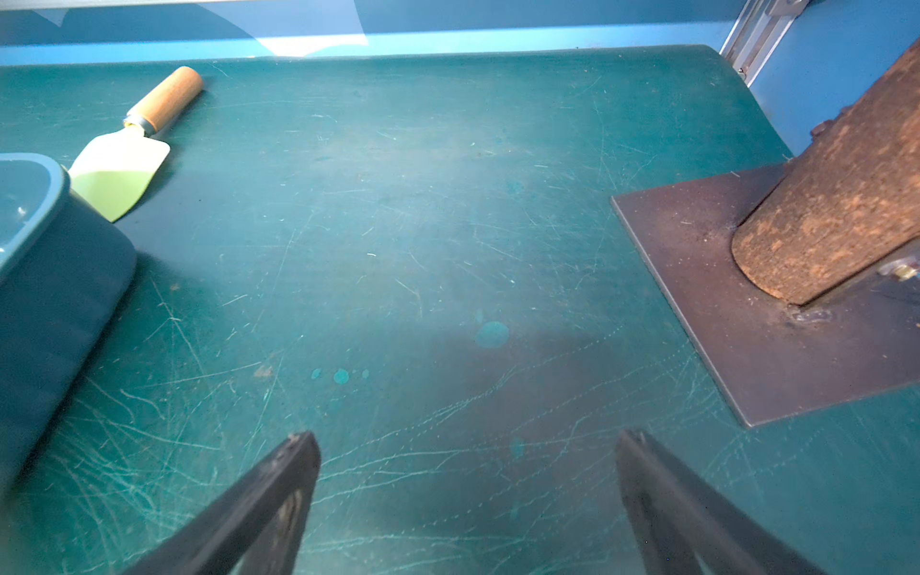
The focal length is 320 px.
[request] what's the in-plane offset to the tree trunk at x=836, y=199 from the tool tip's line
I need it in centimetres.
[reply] 17.6 centimeters to the right, then 4.8 centimeters up.
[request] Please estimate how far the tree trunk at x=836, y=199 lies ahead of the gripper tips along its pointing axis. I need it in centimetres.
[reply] 8.8 centimeters.
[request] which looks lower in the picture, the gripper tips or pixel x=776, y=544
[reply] Pixel x=776, y=544.
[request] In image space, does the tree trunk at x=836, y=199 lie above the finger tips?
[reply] Yes.
